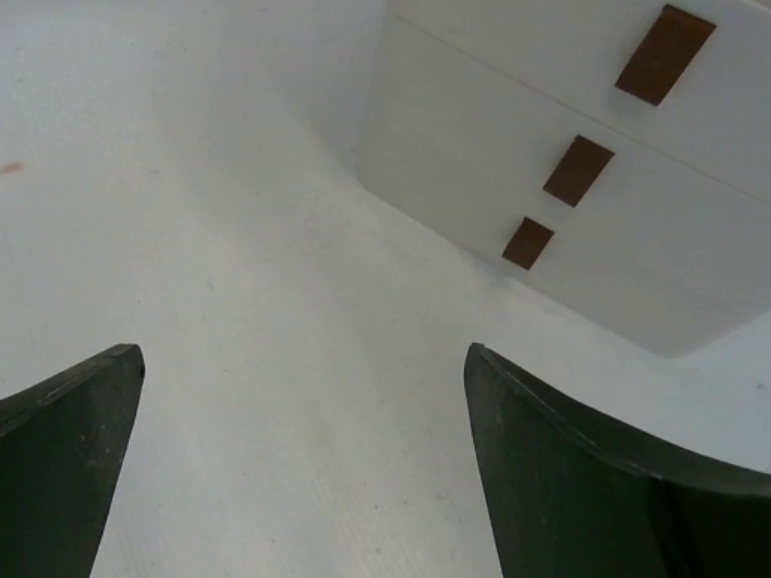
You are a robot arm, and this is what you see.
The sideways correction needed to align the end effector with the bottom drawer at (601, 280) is 175 mm right.
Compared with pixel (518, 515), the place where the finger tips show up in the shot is higher.
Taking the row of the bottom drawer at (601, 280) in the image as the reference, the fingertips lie below it.
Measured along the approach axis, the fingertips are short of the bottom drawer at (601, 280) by 155 mm.
